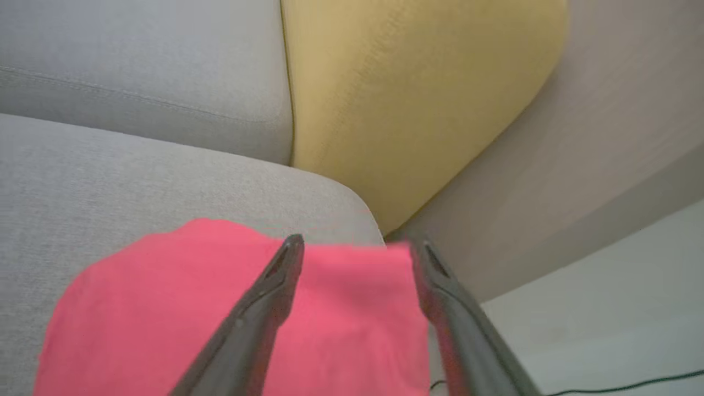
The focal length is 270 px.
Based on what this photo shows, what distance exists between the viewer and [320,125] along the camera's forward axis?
43.5 cm

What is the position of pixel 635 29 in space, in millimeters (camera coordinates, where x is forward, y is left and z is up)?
(331, -374, 251)

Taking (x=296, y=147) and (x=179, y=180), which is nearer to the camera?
(x=179, y=180)

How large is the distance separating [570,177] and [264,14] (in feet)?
2.408

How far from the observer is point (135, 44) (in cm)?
37.7

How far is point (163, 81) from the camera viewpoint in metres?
0.374

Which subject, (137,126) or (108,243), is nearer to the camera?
(108,243)

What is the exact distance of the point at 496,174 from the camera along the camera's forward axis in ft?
1.593

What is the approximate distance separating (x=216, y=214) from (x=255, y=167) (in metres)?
0.104

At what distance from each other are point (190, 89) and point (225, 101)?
0.159 ft

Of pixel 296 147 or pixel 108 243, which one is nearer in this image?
pixel 108 243

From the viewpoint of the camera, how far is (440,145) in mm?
433

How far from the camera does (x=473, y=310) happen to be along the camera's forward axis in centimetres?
7.2

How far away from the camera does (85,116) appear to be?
1.082 feet

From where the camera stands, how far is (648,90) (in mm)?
318

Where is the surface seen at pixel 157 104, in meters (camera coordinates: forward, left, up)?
(0.362, 0.266, 0.157)

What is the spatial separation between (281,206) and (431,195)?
339mm

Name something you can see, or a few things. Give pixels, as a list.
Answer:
- black cable (634, 385)
- garment (165, 313)
